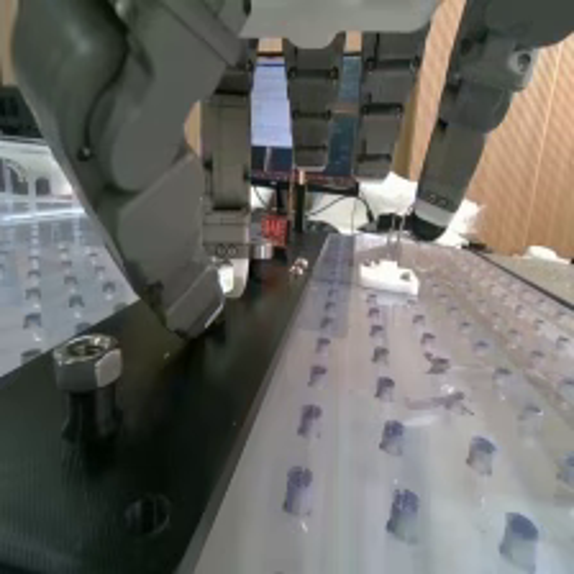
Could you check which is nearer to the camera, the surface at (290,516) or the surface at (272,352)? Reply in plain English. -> From the camera's viewpoint, the closer of the surface at (290,516) and the surface at (272,352) is the surface at (290,516).
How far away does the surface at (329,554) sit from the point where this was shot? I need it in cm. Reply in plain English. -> The distance between the lens and the surface at (329,554) is 6.6 centimetres.
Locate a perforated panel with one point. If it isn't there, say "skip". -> (344,424)
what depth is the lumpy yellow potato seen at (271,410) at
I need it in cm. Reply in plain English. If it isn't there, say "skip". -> skip
